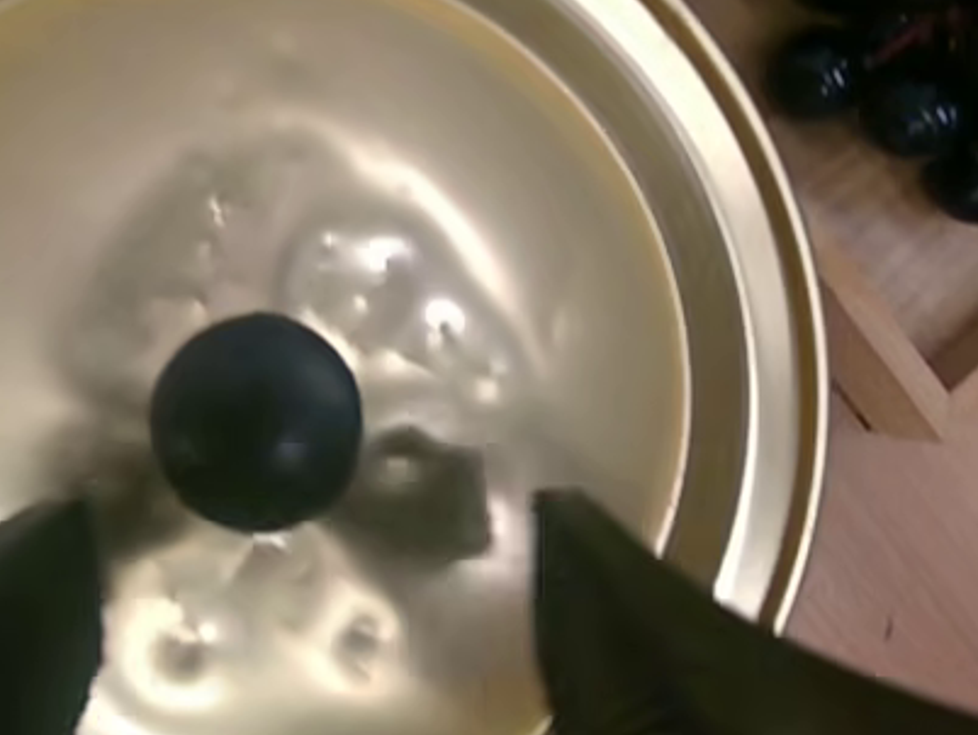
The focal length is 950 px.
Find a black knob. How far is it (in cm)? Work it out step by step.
Position in the image: (254, 405)
Opposite edges: (209, 327), (305, 519)
Size in pixels = √((305 - 209)² + (519 - 327)²) = 215 px
Physical size ≈ 2.8 cm
Depth = focal length × physical size / size in pixels = 950 × 2.8 / 215 = 12.4 cm
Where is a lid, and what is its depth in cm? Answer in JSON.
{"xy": [147, 64], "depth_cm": 13.3}
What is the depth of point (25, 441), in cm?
12.5
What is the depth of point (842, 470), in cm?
22.9
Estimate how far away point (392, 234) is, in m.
0.134
